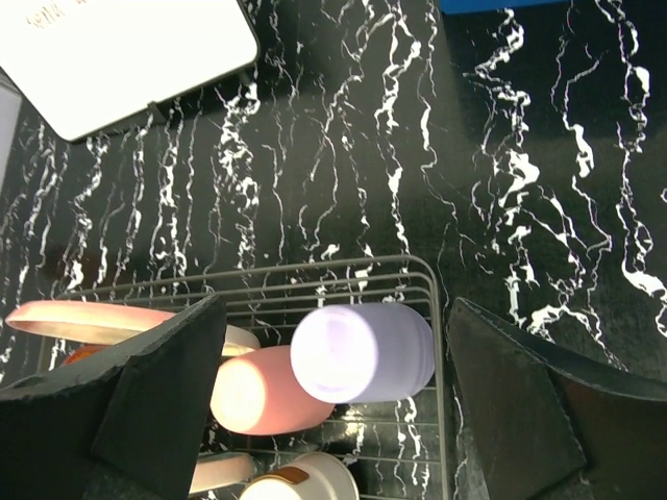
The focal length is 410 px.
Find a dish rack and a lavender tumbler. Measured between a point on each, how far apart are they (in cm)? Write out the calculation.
Dish rack: pixel (417, 273), depth ≈ 39.6 cm
Lavender tumbler: pixel (359, 354), depth ≈ 24.7 cm
Difference across the image ≈ 7.7 cm
Depth difference = 39.6 − 24.7 = 14.9 cm
Distance = √(difference across the image² + depth difference²) = √(7.7² + 14.9²) = 16.8 cm
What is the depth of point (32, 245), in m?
0.647
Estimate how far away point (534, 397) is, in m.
0.082
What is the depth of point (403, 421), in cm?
37.5
